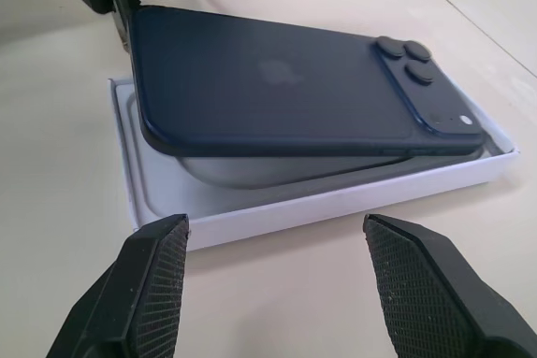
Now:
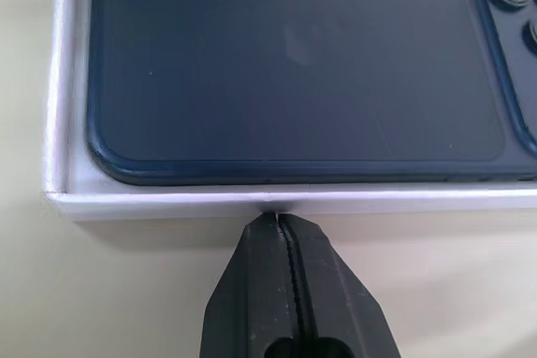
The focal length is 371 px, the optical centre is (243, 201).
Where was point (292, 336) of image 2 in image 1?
on the gripper
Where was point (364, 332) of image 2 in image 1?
on the gripper
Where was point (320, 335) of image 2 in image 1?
on the gripper
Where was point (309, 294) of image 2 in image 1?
on the gripper
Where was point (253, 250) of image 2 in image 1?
on the gripper
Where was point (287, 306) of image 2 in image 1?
on the gripper
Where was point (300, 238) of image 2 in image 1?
on the gripper
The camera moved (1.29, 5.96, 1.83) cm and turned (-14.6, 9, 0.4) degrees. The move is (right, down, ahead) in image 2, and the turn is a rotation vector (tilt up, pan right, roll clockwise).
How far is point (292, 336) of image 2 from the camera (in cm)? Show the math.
Match in image 1: it moves with the camera, so can't triangulate
Estimated depth ~ 5.8 cm
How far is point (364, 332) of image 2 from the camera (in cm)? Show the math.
Match in image 1: it moves with the camera, so can't triangulate
Estimated depth ~ 6.0 cm
